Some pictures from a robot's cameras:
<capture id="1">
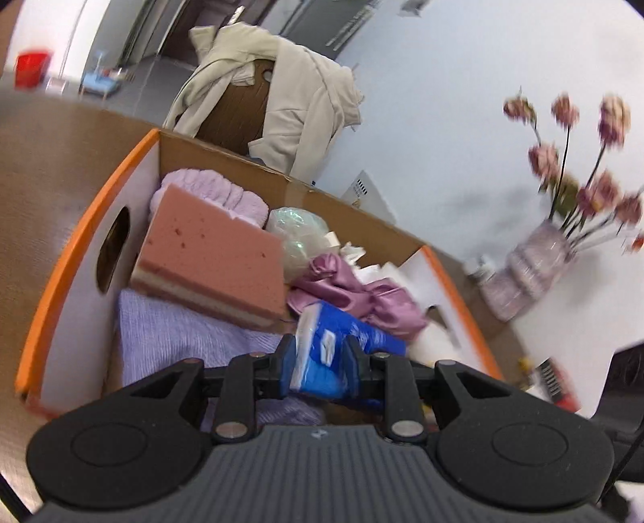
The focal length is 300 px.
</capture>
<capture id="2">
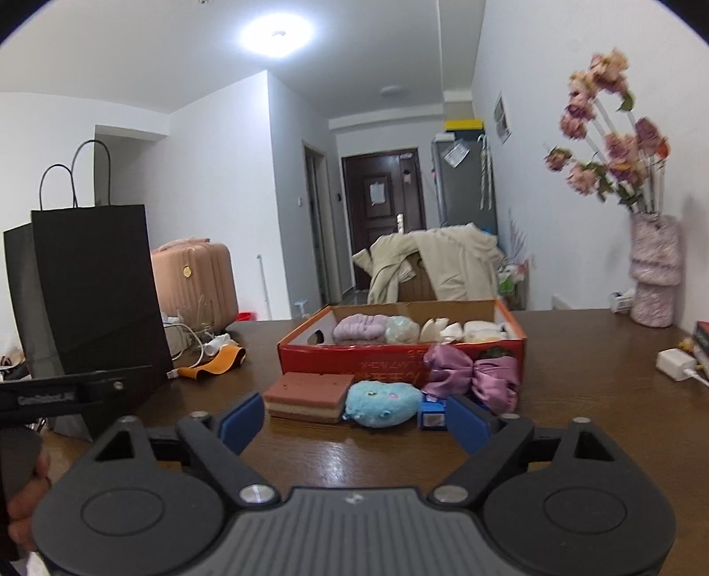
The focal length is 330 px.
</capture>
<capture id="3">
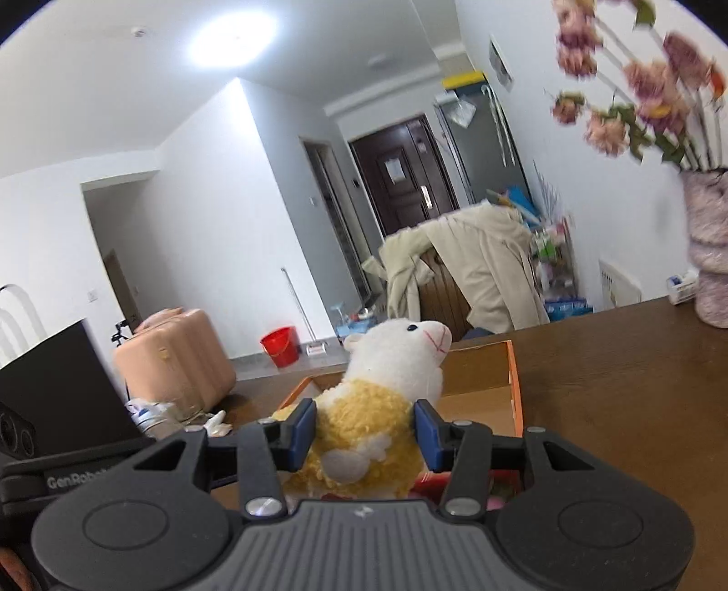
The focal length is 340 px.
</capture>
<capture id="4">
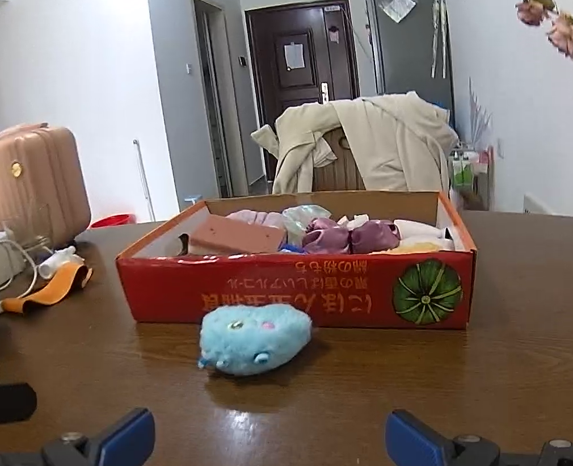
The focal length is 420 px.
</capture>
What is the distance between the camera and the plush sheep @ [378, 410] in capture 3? It's about 127 mm away.
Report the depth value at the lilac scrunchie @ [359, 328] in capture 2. The lilac scrunchie @ [359, 328] in capture 2 sits about 586 mm away.
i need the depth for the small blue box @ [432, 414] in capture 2 I'd estimate 322 mm.
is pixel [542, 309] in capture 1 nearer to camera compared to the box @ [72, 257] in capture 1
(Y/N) N
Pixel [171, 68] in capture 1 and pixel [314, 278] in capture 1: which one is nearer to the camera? Going with pixel [314, 278] in capture 1.
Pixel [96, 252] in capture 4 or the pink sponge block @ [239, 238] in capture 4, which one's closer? The pink sponge block @ [239, 238] in capture 4 is nearer.
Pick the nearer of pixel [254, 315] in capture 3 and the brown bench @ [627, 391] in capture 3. That would be the brown bench @ [627, 391] in capture 3.
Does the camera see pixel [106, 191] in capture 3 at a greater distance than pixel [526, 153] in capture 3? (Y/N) Y
